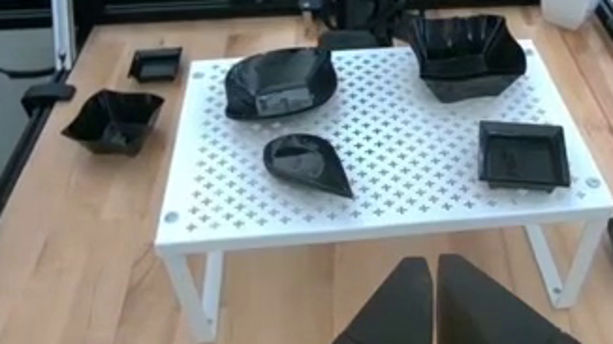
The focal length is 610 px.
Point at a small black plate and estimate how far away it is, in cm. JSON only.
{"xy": [521, 147], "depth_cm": 44.3}
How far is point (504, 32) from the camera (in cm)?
50.1
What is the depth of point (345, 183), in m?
0.416
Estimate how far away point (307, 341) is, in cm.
49.9
